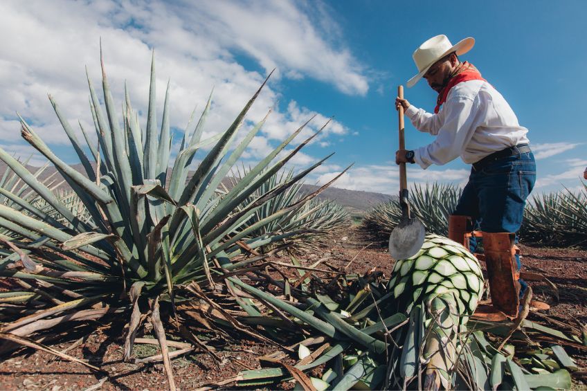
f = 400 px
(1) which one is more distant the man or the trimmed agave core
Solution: The man is the more distant one.
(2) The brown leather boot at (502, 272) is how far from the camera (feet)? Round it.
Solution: Around 7ft.
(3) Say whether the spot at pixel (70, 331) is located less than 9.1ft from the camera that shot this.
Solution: Yes
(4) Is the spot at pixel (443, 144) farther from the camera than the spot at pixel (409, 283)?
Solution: Yes
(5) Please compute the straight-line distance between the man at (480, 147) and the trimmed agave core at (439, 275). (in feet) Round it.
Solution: About 3ft, straight-line.
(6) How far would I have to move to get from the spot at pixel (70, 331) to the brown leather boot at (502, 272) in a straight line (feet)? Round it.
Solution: They're about 7ft apart.
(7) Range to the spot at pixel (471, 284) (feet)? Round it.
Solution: 6ft, roughly.
